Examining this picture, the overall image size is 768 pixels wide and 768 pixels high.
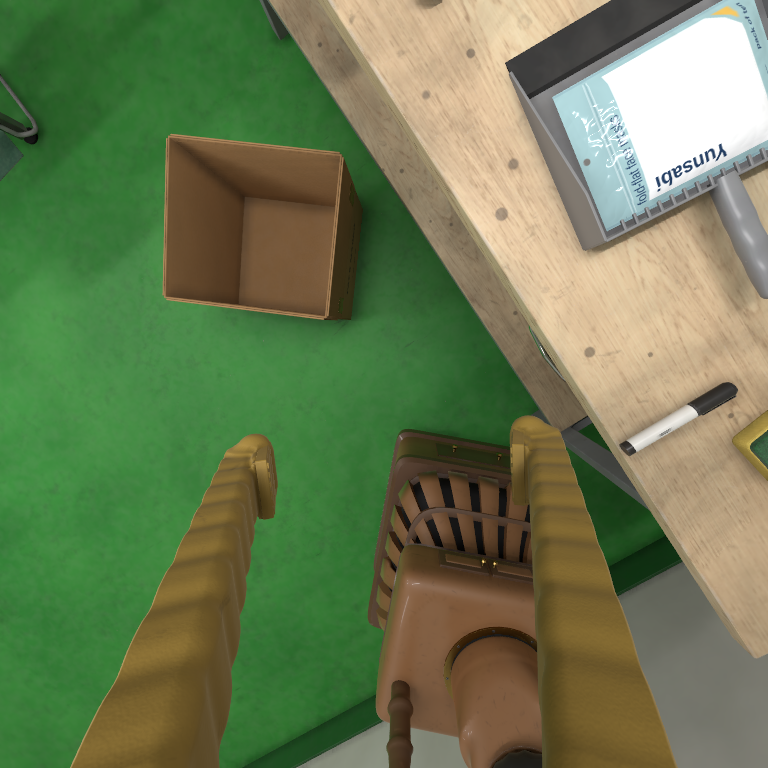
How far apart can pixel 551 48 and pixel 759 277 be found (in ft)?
1.027

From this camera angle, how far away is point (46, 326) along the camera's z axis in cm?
141.2

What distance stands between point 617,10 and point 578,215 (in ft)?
0.672

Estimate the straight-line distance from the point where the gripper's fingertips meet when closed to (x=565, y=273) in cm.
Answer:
32.9

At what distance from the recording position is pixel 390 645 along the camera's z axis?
751 millimetres

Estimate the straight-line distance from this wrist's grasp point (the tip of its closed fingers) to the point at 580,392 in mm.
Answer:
324

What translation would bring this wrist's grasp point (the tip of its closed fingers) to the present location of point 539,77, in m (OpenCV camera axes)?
(0.159, -0.366, 0.160)

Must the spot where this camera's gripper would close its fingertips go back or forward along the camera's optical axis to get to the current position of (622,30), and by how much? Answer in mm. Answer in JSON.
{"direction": "forward", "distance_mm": 149}

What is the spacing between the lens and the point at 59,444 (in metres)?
1.488

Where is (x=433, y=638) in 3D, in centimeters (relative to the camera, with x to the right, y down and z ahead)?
(9.7, 49.7, 72.4)

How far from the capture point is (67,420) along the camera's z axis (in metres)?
1.469

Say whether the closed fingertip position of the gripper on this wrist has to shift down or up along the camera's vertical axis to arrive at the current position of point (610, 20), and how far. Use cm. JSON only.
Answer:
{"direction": "up", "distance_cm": 41.6}

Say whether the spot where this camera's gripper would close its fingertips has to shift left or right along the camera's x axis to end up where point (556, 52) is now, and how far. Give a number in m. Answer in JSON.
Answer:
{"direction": "right", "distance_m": 0.175}

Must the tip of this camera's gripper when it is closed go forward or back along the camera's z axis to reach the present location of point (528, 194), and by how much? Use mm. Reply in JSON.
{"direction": "forward", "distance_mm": 184}

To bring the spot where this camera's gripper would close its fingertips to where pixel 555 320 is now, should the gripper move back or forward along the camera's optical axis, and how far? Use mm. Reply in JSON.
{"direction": "forward", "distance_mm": 204}

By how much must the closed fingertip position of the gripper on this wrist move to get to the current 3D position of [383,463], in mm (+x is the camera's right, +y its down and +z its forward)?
(-6, 260, 1191)

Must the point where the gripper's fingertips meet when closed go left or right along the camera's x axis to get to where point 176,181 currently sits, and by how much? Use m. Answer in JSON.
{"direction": "left", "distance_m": 0.522}

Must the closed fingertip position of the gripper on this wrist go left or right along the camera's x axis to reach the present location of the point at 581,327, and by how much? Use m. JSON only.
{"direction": "right", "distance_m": 0.226}

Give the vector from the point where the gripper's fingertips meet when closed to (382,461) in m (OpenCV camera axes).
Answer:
(-0.010, 0.252, 1.190)

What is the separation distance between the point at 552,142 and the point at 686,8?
0.186 m
